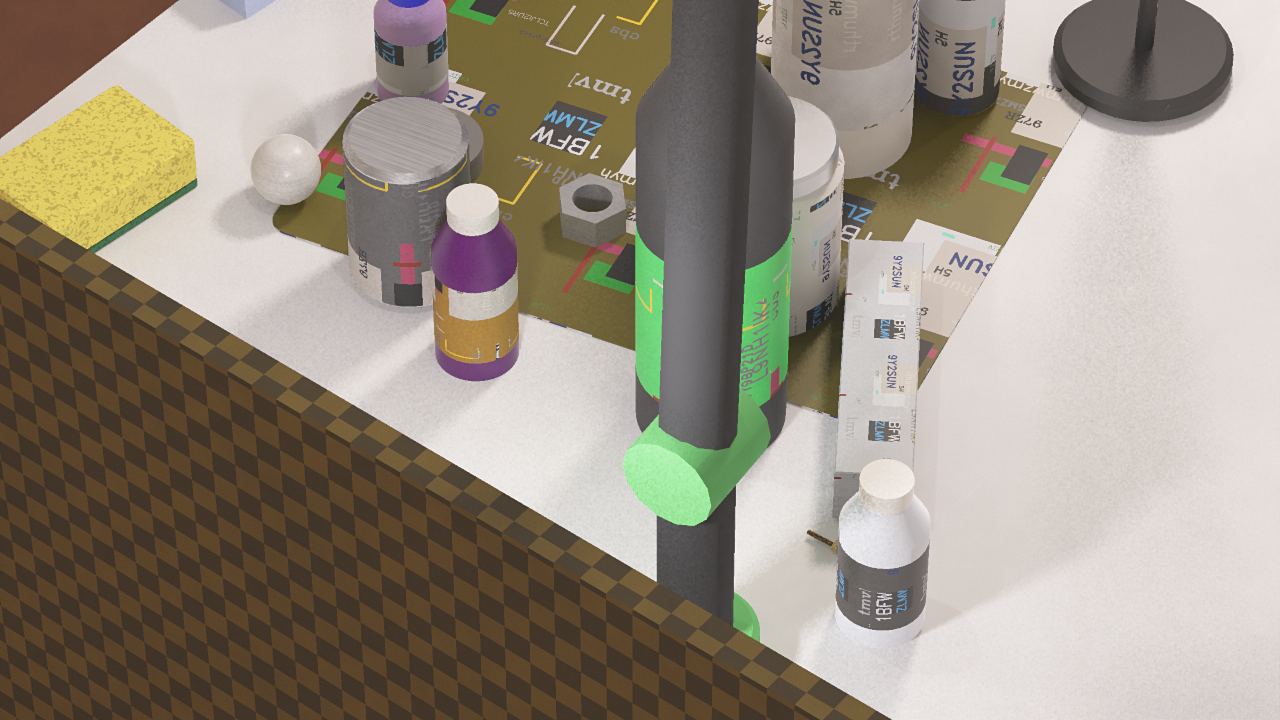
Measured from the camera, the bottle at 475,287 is nine feet away.
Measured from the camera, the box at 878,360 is nine feet away.
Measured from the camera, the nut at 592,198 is ten feet away.
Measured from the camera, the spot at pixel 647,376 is nine feet away.
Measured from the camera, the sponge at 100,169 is ten feet away.
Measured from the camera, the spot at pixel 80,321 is eight feet away.
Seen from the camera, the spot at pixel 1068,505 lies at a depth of nine feet.
